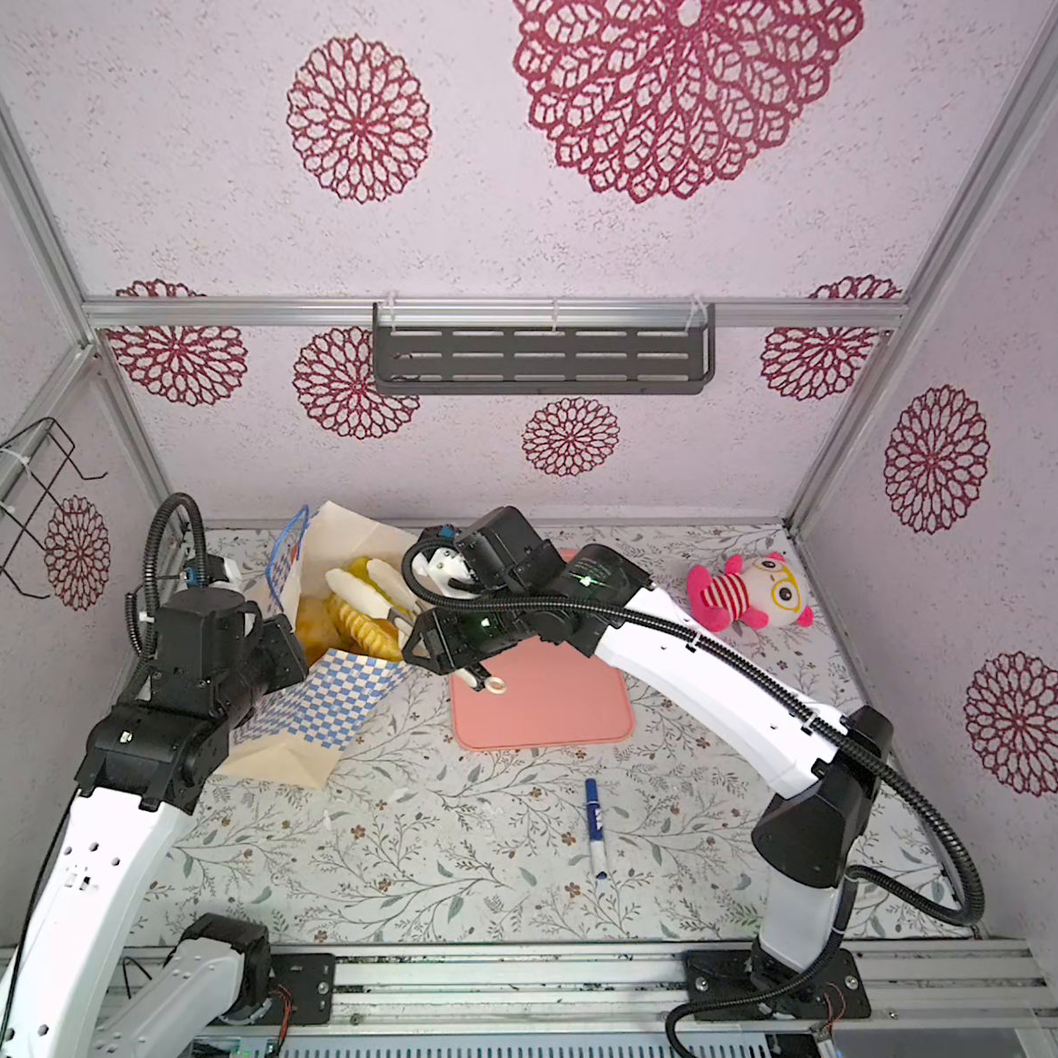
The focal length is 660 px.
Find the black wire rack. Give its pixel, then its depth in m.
(39, 459), 0.829 m
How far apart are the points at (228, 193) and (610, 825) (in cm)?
96.5
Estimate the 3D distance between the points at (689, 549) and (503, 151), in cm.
71.8
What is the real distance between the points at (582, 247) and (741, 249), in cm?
22.0
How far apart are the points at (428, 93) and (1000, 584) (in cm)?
91.7
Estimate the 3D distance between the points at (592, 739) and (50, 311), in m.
0.98
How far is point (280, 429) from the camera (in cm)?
112.5
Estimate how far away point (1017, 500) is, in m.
0.80
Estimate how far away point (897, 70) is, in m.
0.75
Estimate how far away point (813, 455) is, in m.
1.18
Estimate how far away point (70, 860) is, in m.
0.43
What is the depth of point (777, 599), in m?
1.04
